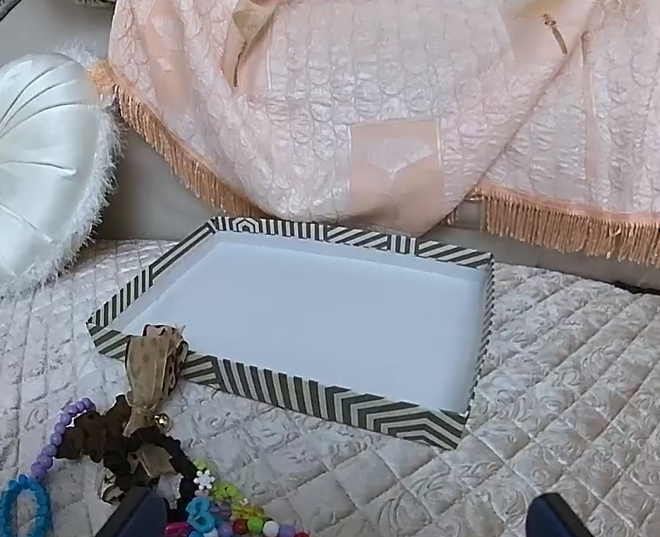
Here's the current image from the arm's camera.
does the spot at pixel (x=505, y=326) sit closer to the lens than the spot at pixel (x=237, y=283) does
1: No 2: Yes
2
How far does the spot at pixel (x=316, y=59) lie from the point of view of this shot?
1: 48.4 centimetres 2: 24.2 centimetres
1
Estimate, in the real 3D scene, the distance from the spot at pixel (x=237, y=283) to the spot at pixel (x=316, y=59).
1: 17.1 centimetres 2: 28.0 centimetres
2
Which is nearer to us in this shot, the spot at pixel (x=113, y=398) or the spot at pixel (x=151, y=100)?
1: the spot at pixel (x=113, y=398) 2: the spot at pixel (x=151, y=100)
1
Let me know the depth of the spot at pixel (x=555, y=444).
1: 26.0 centimetres 2: 51.0 centimetres
1
Estimate how far from the lens the spot at pixel (x=348, y=94) is.
1: 47.3 centimetres 2: 30.7 centimetres 3: 72.7 centimetres
1
distance from the spot at pixel (x=151, y=100) to the spot at pixel (x=113, y=398)?
1: 40.0 centimetres 2: 19.2 centimetres
1
